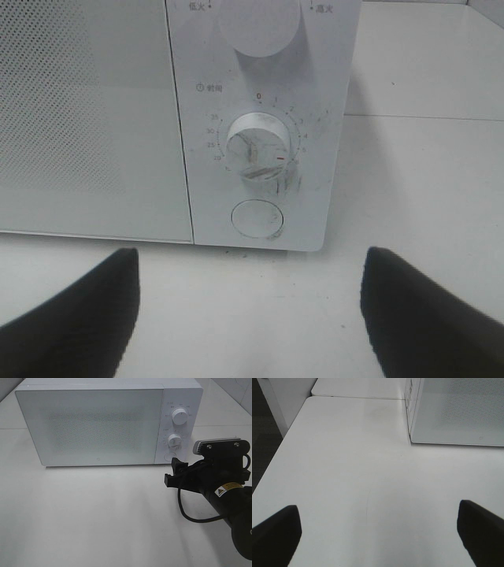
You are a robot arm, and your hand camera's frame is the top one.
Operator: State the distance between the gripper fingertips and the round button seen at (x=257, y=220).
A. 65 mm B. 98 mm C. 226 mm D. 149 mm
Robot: D
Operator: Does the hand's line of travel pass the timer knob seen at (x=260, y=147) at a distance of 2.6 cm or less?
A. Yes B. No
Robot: A
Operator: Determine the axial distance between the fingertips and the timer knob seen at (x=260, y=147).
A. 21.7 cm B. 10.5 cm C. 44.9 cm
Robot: B
